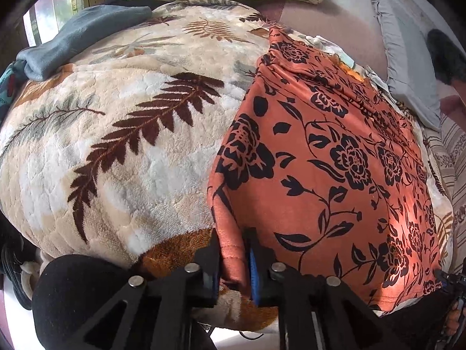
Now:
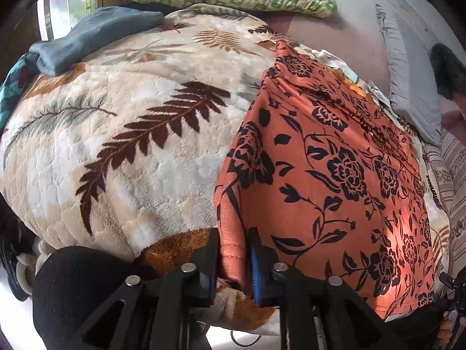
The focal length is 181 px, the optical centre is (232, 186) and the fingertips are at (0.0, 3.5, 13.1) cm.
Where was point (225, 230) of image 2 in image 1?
[223, 232]
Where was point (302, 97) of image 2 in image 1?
[299, 84]
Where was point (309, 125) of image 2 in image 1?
[309, 112]
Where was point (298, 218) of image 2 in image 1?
[303, 212]
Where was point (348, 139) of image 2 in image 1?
[350, 126]
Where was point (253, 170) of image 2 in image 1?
[245, 167]
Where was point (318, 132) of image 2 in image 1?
[319, 119]
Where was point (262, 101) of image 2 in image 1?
[258, 89]
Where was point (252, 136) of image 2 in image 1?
[244, 130]
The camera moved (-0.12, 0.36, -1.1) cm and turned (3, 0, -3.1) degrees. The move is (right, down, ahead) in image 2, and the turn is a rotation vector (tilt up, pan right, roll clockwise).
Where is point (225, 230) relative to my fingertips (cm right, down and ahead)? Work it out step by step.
In image 1: (223, 232)
Lens distortion: small
With the camera's turn undone = (223, 232) rotated by (-3, 0, 3.1) degrees = (220, 242)
Parallax in y = 242 − 230 = 12 px
Pixels from centre = 242 − 186 = 56 px
Depth = (focal length × move down − pixels from centre × move ahead) ÷ parallax = (181 × 0.36 − 56 × (-1.1)) ÷ 12 = (65.16 − (-61.6)) ÷ 12 = 126.76 ÷ 12 = 10.6 cm
Right of the camera = (x − centre x) × depth ÷ focal length = (225 − 232) × 10.6 ÷ 181 = -0.4 cm
Down from the camera = (y − centre y) × depth ÷ focal length = (230 − 186) × 10.6 ÷ 181 = 2.6 cm
From the fingertips = (right, down, depth) − fingertips = (-0.4, 2.6, 10.6) − (0.0, 3.5, 13.1) = (-0.4, -0.9, -2.5) cm
Between the fingers? maybe
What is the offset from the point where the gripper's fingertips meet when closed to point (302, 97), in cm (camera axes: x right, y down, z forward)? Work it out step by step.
In image 1: (299, 84)
Lens distortion: too large to triangulate
Estimated depth ≈ 23.8 cm
Right of the camera ≈ 10.8 cm
Down from the camera ≈ -13.6 cm
From the fingertips = (right, down, depth) − fingertips = (10.8, -13.6, 23.8) − (0.0, 3.5, 13.1) = (10.8, -17.1, 10.7) cm
Between the fingers? no
